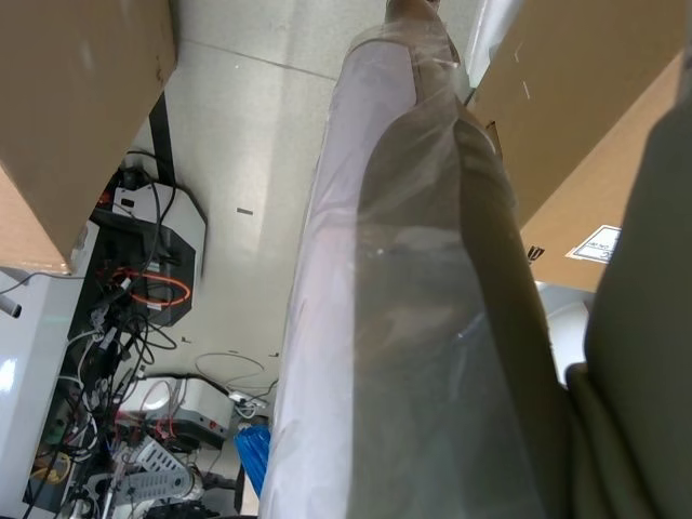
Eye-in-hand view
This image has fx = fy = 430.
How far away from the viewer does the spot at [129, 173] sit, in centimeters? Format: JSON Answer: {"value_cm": 103.8}
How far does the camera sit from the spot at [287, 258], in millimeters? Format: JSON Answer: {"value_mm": 1398}
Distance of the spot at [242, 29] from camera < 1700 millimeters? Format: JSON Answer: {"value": true}
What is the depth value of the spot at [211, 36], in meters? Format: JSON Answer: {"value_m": 0.775}
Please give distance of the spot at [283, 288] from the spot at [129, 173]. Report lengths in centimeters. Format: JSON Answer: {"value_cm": 66.4}
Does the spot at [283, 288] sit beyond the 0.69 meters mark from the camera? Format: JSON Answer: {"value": true}
